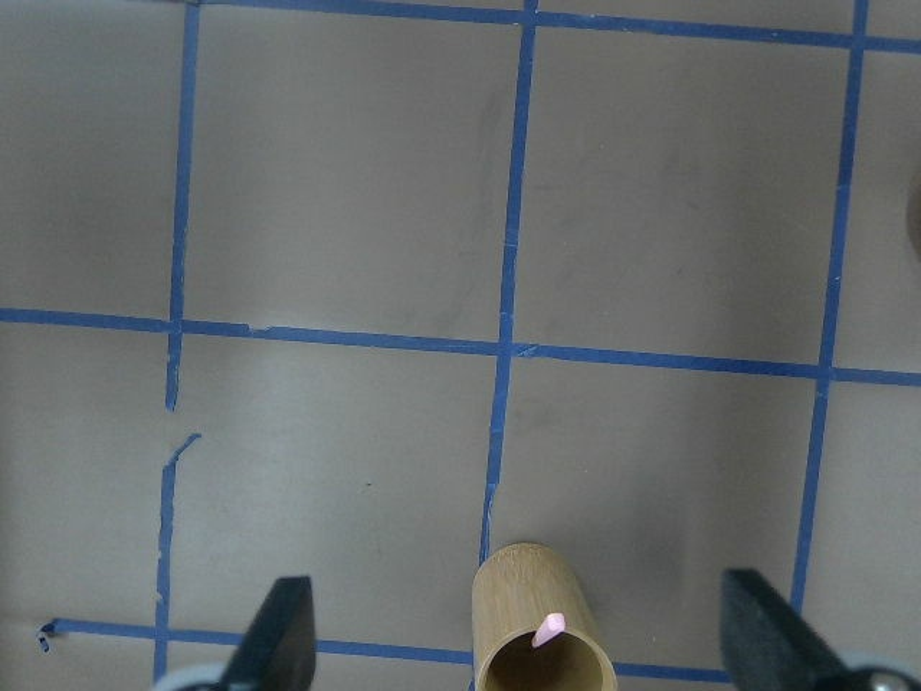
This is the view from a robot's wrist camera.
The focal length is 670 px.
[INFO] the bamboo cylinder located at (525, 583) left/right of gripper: Right.
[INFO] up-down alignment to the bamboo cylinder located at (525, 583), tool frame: 12.3 centimetres down.
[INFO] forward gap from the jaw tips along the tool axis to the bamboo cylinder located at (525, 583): 26.6 centimetres.
